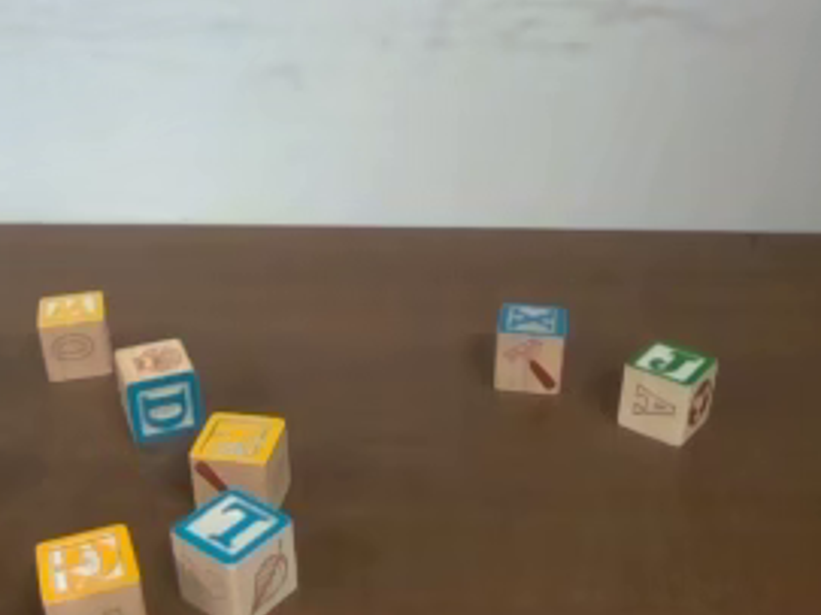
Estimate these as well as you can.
Is it wrong to say the block at (x=237, y=568) isn't to the left of the cube at (x=89, y=568)? No.
From the camera's view, does putting your hand on the right side of the cube at (x=89, y=568) and pushing move the cube at (x=89, y=568) toward the block at (x=237, y=568)? No.
